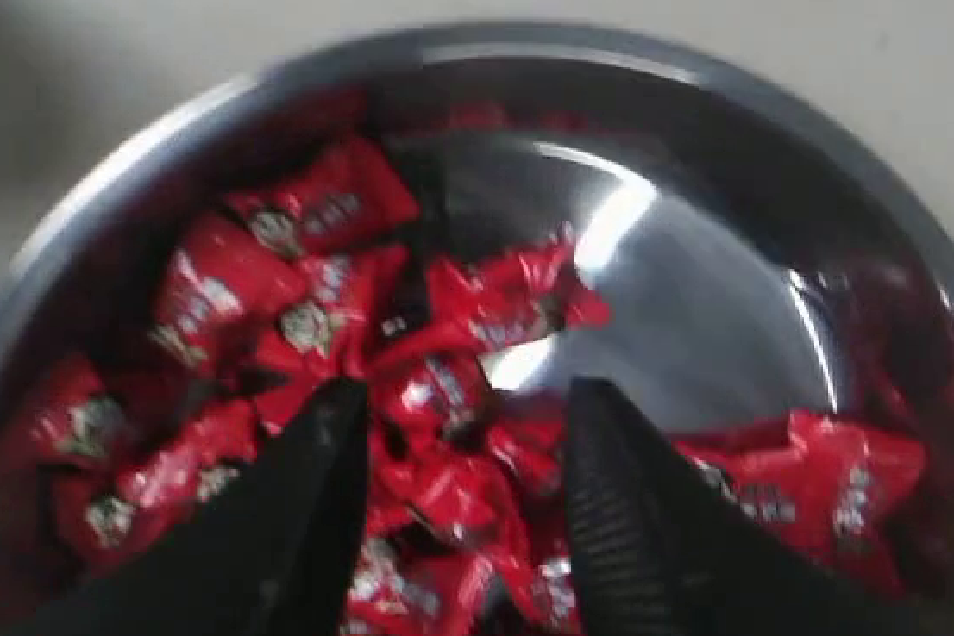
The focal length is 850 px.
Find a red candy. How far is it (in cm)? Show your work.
Location: (349, 197)
Edge pixels: (257, 237), (392, 171)
Span in pixels = sqrt((392 - 257)^2 + (237 - 171)^2) = 150 px
Physical span ≈ 3.4 cm
Distance = focal length * physical span / span in pixels = 850 * 3.4 / 150 = 19.3 cm
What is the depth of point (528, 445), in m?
0.200
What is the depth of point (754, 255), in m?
0.213
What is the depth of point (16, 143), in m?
0.201
